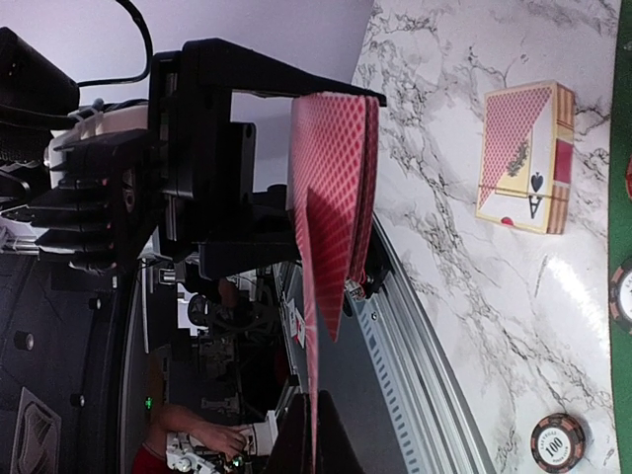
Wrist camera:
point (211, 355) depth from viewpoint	317.9 cm.
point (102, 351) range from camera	387.2 cm.
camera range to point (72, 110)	14.6 cm.
